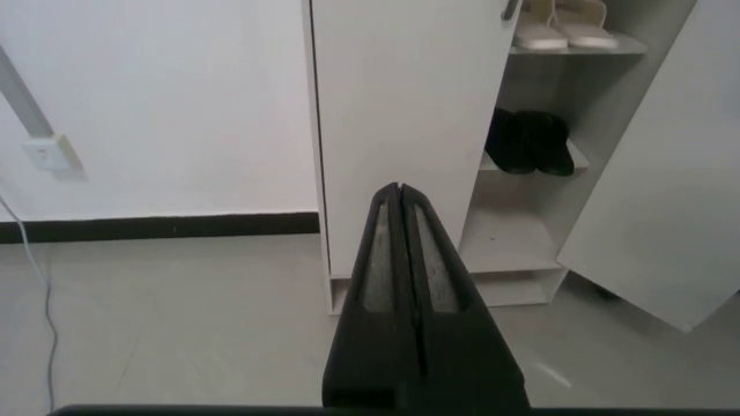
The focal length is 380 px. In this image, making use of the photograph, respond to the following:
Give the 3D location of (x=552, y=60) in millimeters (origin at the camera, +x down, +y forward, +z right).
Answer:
(-342, 856, 410)

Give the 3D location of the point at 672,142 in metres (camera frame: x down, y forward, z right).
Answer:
(-0.115, 0.626, 0.499)

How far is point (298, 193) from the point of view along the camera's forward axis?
104.6 centimetres

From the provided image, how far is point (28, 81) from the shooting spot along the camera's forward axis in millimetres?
796

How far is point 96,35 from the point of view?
751 mm

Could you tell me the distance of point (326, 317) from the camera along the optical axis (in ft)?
3.09

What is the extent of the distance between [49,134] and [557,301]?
130.8 centimetres

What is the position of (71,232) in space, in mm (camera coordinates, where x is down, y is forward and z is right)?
(58, 1052, -835)

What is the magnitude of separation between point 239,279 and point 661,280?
37.80 inches

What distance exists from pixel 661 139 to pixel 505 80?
1.144ft

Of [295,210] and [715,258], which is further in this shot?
[295,210]

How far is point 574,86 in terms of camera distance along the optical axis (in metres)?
0.83

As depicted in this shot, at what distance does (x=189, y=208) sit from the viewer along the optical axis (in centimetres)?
104.4

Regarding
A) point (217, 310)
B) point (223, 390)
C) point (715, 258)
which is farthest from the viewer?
point (217, 310)

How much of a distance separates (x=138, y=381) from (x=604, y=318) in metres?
1.12

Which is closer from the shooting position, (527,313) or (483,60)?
(483,60)

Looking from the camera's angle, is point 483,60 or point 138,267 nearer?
point 483,60

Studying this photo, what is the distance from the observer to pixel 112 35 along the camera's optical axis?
75.3cm

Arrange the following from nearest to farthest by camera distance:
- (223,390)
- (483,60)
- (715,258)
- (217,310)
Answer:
(483,60), (715,258), (223,390), (217,310)

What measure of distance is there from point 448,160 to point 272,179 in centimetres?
53.1

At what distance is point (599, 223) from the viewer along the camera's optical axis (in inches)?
30.47

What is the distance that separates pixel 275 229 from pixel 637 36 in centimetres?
93.2

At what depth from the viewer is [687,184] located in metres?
0.64
